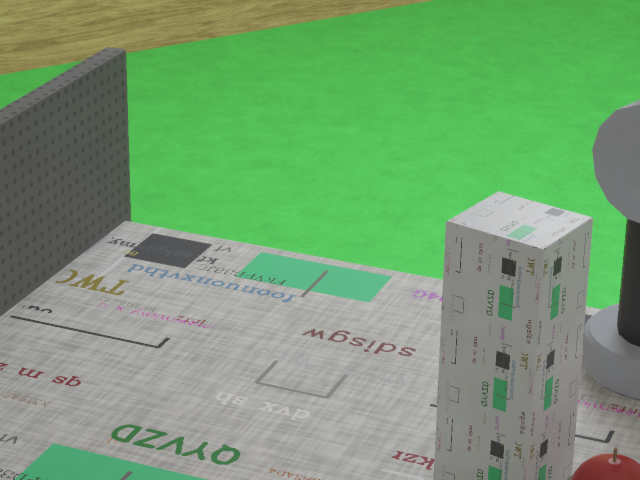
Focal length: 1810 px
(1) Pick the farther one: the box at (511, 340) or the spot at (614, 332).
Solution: spot at (614, 332)
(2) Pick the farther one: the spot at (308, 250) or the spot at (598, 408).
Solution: spot at (308, 250)
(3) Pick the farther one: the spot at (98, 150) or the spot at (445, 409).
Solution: spot at (98, 150)
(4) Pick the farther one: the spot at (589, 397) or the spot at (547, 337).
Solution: spot at (589, 397)
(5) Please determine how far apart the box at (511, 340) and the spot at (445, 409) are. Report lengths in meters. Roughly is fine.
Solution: 0.1
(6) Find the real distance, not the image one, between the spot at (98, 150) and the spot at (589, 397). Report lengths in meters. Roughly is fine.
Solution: 0.5
